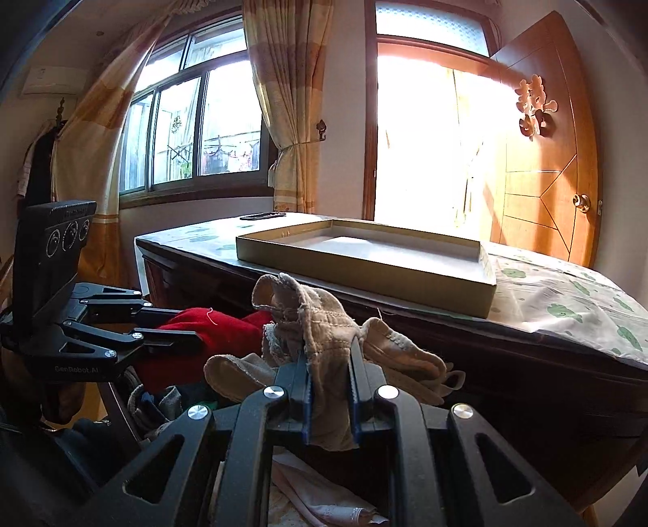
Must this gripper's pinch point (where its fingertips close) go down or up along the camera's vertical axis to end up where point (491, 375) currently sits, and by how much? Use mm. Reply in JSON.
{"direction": "down", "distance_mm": 33}

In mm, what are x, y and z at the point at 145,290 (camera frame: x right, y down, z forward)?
(-489, 28, 537)

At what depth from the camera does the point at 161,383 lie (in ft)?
0.44

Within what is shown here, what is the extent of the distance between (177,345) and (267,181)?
1.29 meters

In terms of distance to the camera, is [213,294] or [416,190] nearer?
[213,294]

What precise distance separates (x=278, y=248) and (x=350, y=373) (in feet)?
0.65

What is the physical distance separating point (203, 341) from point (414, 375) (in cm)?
13.7

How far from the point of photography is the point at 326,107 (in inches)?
42.20

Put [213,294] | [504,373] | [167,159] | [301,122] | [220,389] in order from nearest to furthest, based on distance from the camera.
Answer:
[220,389] < [504,373] < [213,294] < [301,122] < [167,159]

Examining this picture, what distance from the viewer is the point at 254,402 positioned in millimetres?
67

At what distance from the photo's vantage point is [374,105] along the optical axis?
1048 millimetres

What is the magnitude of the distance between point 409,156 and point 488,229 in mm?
1592

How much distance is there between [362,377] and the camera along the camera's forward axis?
80 millimetres

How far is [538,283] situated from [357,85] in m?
1.29

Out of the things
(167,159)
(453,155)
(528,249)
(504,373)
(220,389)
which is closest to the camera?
(220,389)

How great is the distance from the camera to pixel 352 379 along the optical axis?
8.1 cm

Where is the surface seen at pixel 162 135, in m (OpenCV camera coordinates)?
(-1.248, -1.098, 1.331)

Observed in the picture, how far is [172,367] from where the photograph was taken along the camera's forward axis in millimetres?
139

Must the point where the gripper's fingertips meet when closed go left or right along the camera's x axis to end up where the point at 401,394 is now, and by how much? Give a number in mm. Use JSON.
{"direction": "right", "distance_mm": 23}

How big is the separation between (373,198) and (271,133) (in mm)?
631

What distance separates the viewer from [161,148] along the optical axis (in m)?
1.37

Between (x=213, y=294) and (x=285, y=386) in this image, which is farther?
(x=213, y=294)

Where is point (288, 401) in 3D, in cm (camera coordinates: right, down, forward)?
(-1.2, 3.8, 7.2)

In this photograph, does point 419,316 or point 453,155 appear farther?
point 453,155

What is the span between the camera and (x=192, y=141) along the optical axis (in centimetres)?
129.4

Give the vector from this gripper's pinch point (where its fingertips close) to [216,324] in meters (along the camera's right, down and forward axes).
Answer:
(-0.082, -0.004, 0.039)

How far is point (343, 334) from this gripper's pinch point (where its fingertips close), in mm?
35
